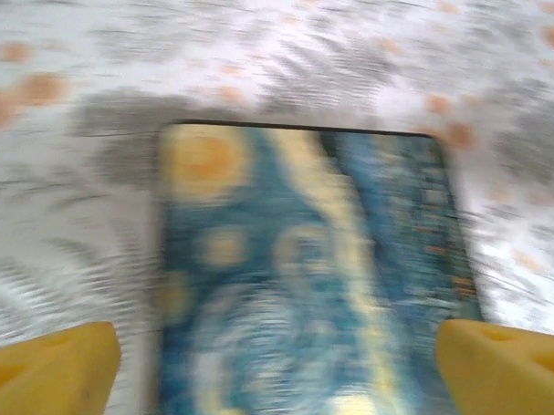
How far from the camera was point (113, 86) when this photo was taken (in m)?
0.28

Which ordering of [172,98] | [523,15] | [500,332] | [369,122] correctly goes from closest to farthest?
[500,332] → [172,98] → [369,122] → [523,15]

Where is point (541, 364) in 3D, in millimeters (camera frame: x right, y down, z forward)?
(50, 30, 66)

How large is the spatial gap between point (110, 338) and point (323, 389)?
0.353 feet

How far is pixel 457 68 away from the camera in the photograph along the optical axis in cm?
38.1

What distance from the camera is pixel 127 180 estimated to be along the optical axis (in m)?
0.26

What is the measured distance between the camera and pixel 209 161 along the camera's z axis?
187 millimetres

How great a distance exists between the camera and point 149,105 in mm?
286

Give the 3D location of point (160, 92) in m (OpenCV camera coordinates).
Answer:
(-0.096, -0.094, 0.292)

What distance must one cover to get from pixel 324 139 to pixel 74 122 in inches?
7.53

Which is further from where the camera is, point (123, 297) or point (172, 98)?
point (172, 98)

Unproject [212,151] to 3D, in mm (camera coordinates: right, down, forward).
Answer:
(-34, -30, 189)

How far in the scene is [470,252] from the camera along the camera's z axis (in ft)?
0.67

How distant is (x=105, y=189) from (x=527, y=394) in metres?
0.26

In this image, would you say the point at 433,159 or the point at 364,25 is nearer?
the point at 433,159

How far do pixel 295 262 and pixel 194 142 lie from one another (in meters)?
0.08

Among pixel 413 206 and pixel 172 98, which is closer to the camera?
pixel 413 206

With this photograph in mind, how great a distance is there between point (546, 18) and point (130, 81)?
516 millimetres

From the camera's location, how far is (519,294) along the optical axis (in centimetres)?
30.4

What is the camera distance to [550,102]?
0.40 metres

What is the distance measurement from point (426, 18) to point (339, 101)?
175mm

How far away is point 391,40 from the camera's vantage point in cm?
37.2

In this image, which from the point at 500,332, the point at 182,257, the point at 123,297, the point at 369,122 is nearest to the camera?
the point at 500,332
